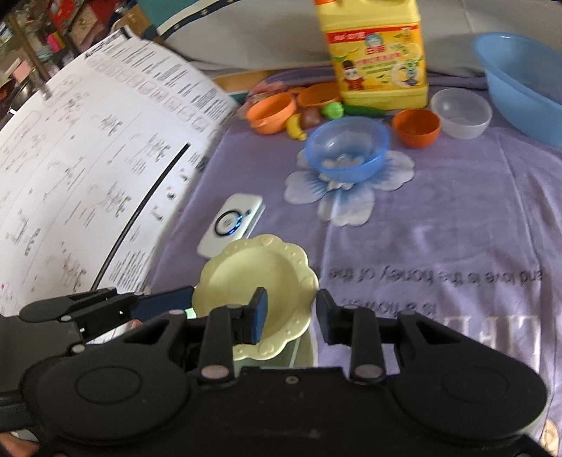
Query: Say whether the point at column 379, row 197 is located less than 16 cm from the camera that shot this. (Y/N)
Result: N
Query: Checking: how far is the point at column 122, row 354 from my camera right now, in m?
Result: Close to 0.054 m.
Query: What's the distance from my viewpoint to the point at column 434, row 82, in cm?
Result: It's about 36.8 cm away.
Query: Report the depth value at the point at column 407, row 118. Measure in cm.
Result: The depth is 31.6 cm.
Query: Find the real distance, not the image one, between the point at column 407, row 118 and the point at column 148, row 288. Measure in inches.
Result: Close to 17.8 in.
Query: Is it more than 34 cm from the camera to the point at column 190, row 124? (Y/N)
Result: Y
